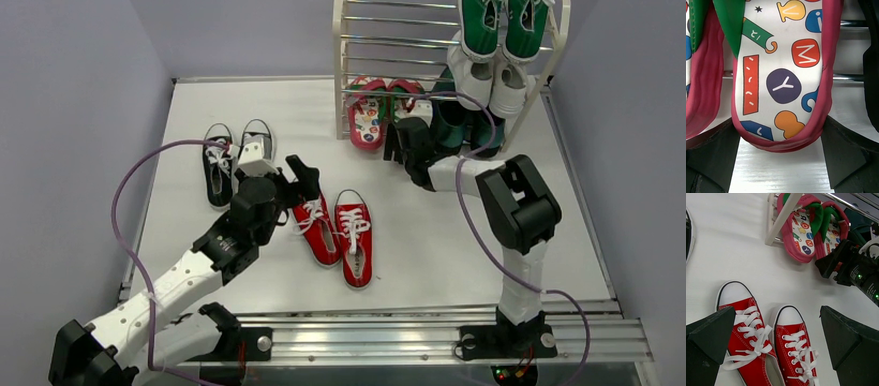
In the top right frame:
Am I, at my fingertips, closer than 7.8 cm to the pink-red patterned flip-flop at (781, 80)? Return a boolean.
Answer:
True
